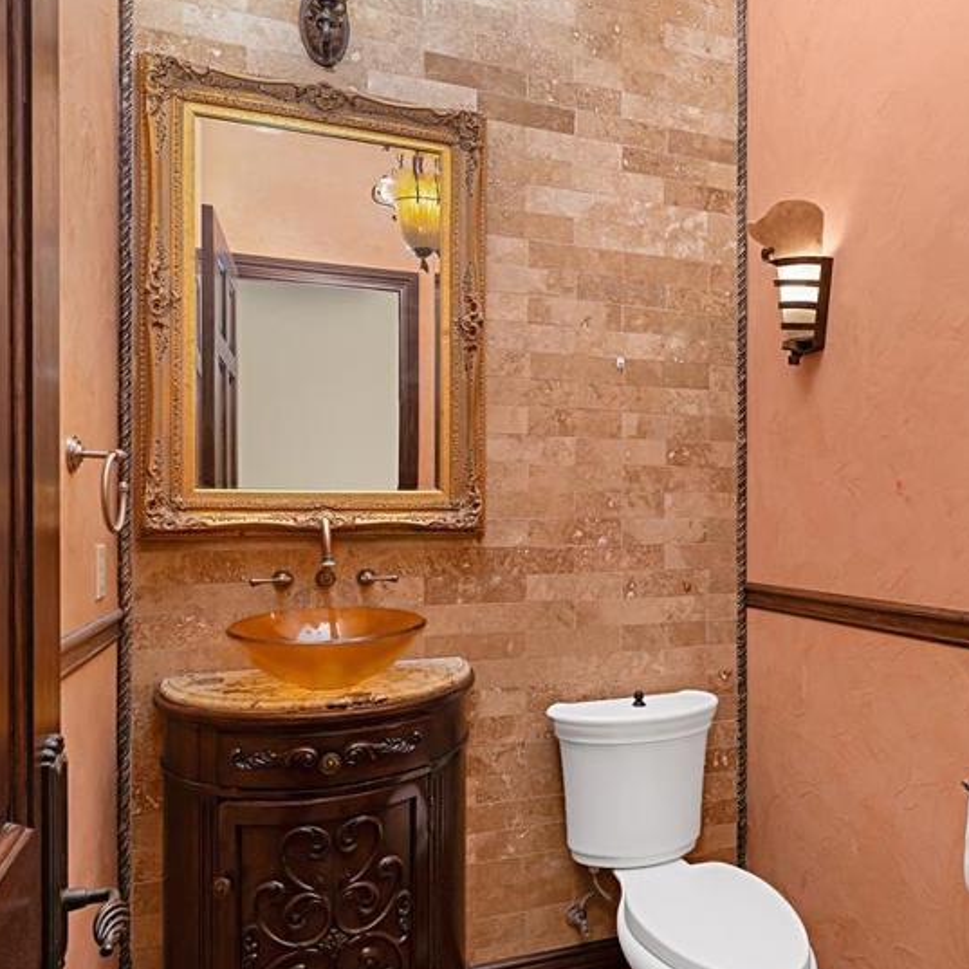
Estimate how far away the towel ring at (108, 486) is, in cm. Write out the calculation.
Edge pixels: (116, 447), (116, 537)
Actual size ≈ 16.0 cm
Size in pixels = 537 − 447 = 90 px
Focal length ≈ 720 px
Depth = focal length × actual size ÷ size in pixels = 720 × 16.0 ÷ 90 = 128.0 cm
